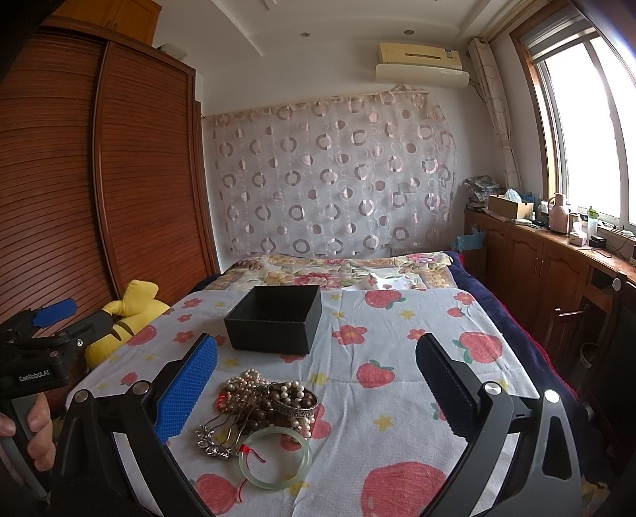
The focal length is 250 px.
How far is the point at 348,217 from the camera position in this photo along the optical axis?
2.177 metres

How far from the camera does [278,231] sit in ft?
7.568

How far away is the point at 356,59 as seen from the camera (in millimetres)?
1641

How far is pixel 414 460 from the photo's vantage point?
0.161m

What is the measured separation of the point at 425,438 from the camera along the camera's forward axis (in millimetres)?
182

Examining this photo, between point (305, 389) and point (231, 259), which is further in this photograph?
point (231, 259)

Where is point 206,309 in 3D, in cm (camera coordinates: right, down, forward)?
(-24.5, 9.2, 50.1)

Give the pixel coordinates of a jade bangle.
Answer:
(276, 458)

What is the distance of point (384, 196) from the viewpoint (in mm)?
2067

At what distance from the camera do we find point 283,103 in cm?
189.8

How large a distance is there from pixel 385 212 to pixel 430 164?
2.051 feet

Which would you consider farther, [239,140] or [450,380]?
[239,140]

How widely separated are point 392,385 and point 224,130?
2523 mm

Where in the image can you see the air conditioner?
[419,53]

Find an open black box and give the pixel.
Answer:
(274, 318)

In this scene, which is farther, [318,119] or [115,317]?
[318,119]

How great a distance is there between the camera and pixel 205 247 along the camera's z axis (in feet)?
4.677

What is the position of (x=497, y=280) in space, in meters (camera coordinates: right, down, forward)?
(1.353, 0.090, 1.466)

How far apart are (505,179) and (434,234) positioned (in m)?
0.880

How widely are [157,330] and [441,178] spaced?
2278 mm
